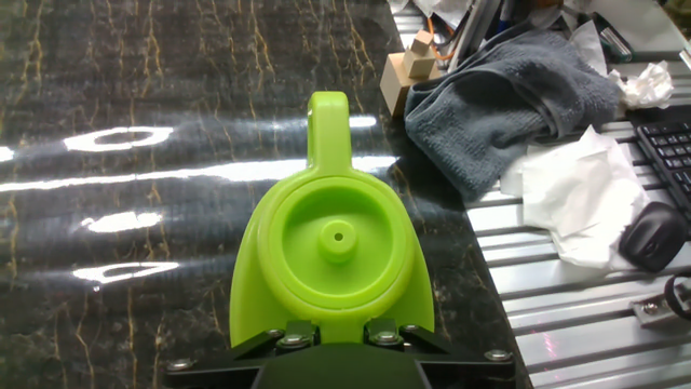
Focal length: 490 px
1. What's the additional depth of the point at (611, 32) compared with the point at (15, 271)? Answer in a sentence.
The depth offset of the point at (611, 32) relative to the point at (15, 271) is 0.31 metres.
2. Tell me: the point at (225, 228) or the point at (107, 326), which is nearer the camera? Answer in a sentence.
Looking at the point at (225, 228) and the point at (107, 326), the camera sits closer to the point at (107, 326).
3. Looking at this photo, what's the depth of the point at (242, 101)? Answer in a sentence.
Along the camera's viewing axis, the point at (242, 101) is 0.65 metres out.
